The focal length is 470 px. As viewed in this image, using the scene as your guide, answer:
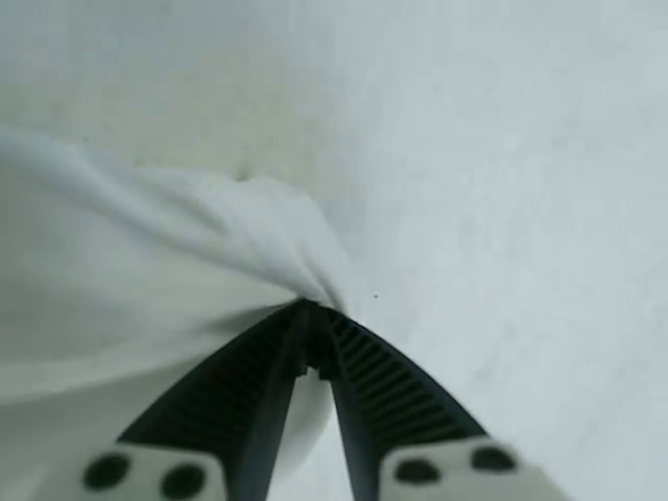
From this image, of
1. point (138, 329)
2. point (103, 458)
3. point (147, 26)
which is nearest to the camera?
point (103, 458)

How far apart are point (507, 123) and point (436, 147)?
0.67 inches

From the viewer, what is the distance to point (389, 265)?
0.118m

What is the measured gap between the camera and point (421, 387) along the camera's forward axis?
3.86 inches

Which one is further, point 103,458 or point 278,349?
point 278,349

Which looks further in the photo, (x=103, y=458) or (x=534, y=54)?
(x=534, y=54)

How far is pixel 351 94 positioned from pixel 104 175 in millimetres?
60

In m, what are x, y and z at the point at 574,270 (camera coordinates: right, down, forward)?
(0.058, 0.005, 0.119)

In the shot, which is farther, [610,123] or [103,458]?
[610,123]

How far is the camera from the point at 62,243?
0.114 meters

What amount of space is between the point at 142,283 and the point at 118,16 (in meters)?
0.062

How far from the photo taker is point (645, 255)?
0.388 ft

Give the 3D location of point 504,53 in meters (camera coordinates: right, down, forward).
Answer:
(0.035, -0.044, 0.105)

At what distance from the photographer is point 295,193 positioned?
113 mm

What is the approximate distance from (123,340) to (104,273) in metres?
0.019

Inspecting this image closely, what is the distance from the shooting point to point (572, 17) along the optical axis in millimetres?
103

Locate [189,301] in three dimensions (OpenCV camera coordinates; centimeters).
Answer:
(-4.1, 1.3, 12.4)

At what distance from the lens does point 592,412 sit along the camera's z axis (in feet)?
0.424

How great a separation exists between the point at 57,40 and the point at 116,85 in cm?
1.5

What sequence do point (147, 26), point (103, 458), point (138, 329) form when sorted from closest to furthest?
point (103, 458) < point (147, 26) < point (138, 329)

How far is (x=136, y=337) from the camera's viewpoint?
0.124 metres

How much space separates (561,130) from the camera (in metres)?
0.110

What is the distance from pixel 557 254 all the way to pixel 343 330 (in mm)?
57
